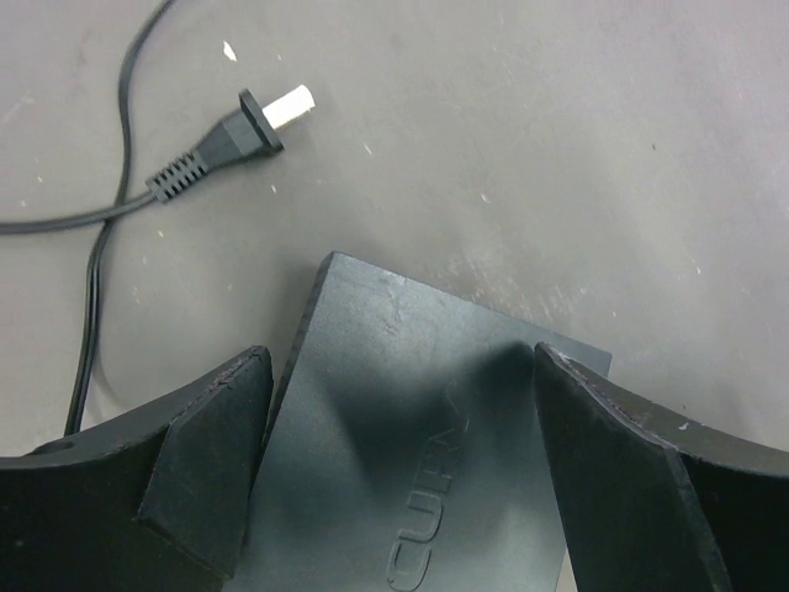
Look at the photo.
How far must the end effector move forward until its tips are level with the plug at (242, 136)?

Close to 4.7 cm.

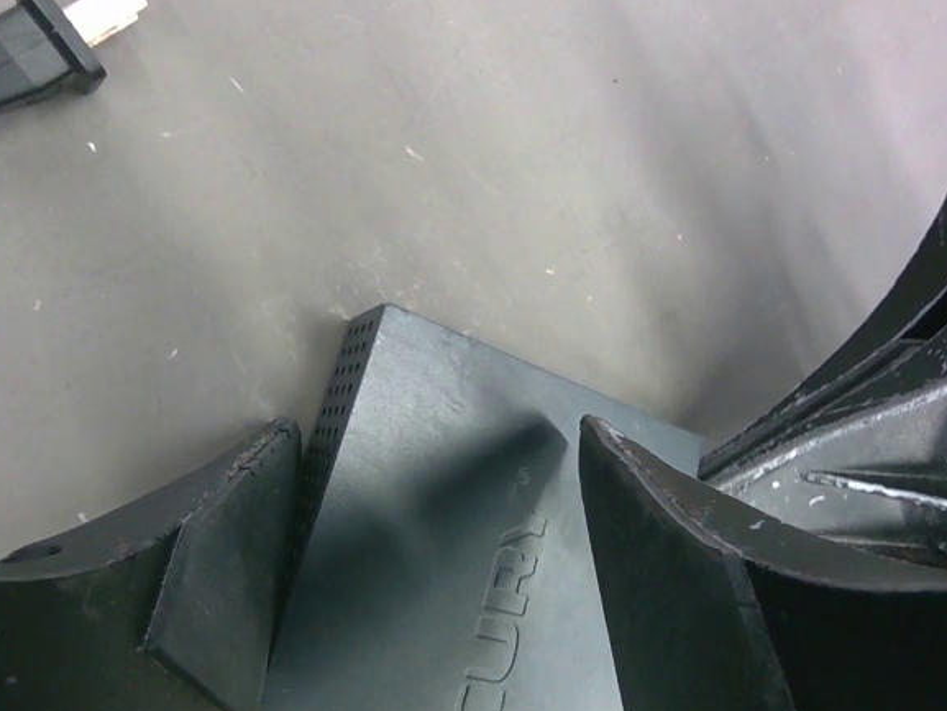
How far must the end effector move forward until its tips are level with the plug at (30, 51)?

Close to 3.5 cm.

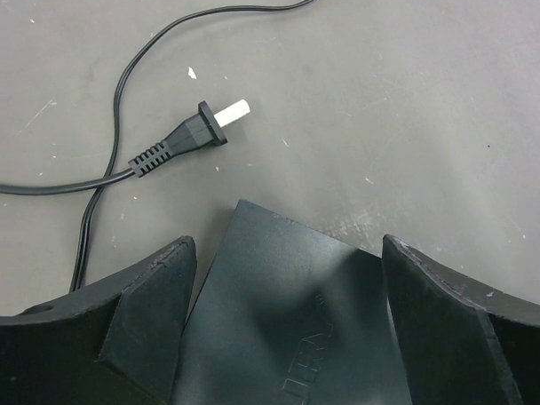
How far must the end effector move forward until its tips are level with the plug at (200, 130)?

Close to 3.5 cm.

